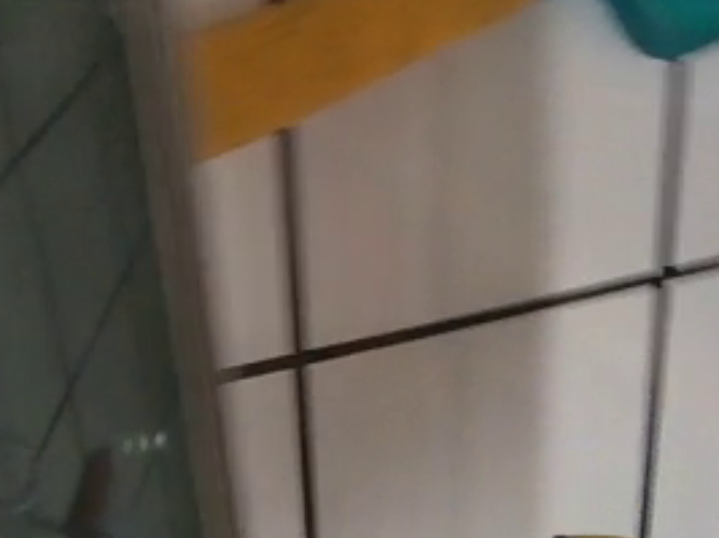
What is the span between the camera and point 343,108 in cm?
23.1

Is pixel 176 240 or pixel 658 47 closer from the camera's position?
pixel 176 240

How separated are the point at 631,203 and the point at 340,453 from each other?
9.5cm

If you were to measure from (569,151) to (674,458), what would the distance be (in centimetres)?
10.5

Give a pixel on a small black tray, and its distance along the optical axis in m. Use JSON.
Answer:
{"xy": [52, 326], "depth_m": 0.116}

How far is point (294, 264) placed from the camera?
0.24 m

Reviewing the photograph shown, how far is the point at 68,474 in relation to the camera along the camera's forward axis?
125mm

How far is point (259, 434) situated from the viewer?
0.838 feet

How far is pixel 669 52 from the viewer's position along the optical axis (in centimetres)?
25.1

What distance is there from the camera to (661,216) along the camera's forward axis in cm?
27.7

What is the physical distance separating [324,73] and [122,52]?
0.12 metres

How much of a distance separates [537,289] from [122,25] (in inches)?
7.45

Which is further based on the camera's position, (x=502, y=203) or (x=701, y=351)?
(x=701, y=351)

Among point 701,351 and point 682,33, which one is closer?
point 682,33

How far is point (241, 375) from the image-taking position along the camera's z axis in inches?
9.73

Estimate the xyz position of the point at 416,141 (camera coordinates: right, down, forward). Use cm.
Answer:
(1.2, -2.9, 24.1)

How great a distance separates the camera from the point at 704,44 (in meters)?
0.25

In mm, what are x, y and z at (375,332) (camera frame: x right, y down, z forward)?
(3, 15, 257)
